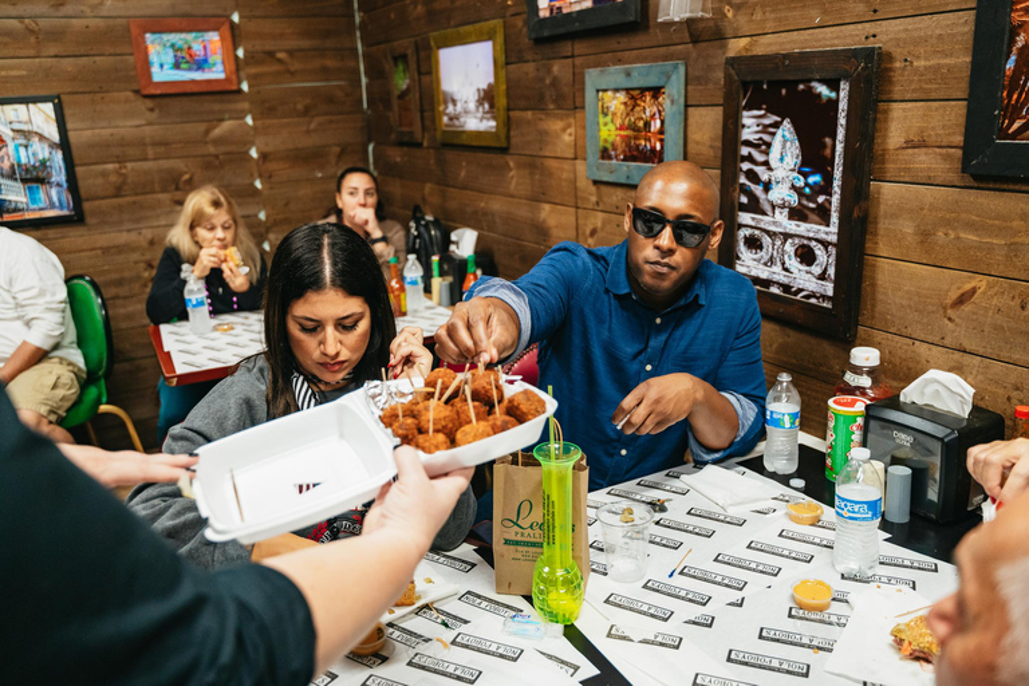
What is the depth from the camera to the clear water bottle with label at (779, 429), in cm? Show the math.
Edge pixels: (785, 372), (780, 475)
True size across the line of sight ≈ 27.6 cm
Size in the image = √((785 − 780)² + (475 − 372)²) = 103 px
Focal length ≈ 760 px
Distance from the camera = focal length × true size / size in the image = 760 × 27.6 / 103 = 203.7 cm
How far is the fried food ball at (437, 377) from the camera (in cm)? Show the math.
Edge pixels: (446, 367), (429, 389)
True size across the line of sight ≈ 5.4 cm
Size in the image = √((446 − 429)² + (389 − 367)²) = 28 px
Distance from the camera = focal length × true size / size in the image = 760 × 5.4 / 28 = 146.6 cm
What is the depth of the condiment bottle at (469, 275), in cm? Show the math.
Edge pixels: (470, 254), (464, 295)
True size across the line of sight ≈ 22.4 cm
Size in the image = √((470 − 464)² + (295 − 254)²) = 41 px
Distance from the camera = focal length × true size / size in the image = 760 × 22.4 / 41 = 415.2 cm
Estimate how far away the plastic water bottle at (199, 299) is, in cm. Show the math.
Edge pixels: (189, 265), (202, 335)
True size across the line of sight ≈ 34.0 cm
Size in the image = √((202 − 189)² + (335 − 265)²) = 71 px
Distance from the camera = focal length × true size / size in the image = 760 × 34.0 / 71 = 363.9 cm
